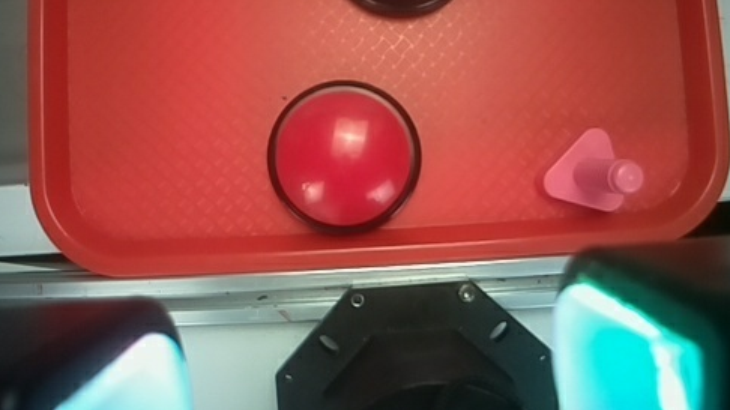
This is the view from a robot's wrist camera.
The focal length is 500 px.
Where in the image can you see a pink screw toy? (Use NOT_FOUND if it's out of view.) (597, 174)
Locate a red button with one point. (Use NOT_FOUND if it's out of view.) (344, 155)
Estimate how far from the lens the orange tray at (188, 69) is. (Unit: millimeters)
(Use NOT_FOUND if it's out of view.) 291 millimeters
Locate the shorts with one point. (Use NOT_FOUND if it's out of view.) NOT_FOUND
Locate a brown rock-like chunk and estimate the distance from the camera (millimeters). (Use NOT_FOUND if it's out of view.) NOT_FOUND
